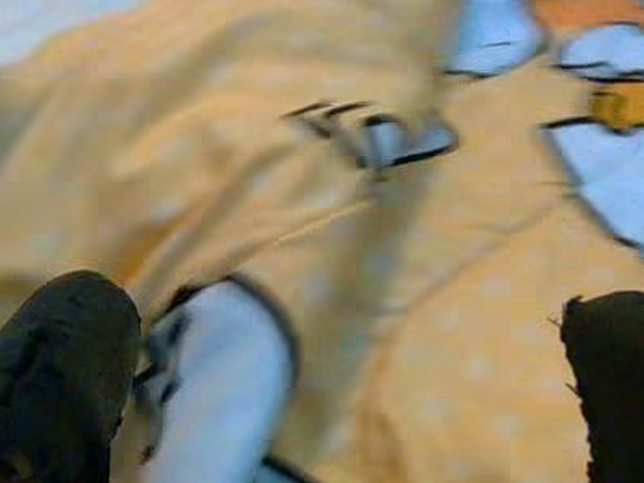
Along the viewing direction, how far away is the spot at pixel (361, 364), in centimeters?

26.8 cm.

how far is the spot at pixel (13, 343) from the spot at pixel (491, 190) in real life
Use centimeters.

Best guess: 28.7 cm.

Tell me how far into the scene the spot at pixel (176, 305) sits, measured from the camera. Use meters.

Close to 0.246 m.

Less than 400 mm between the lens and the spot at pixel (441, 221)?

Yep

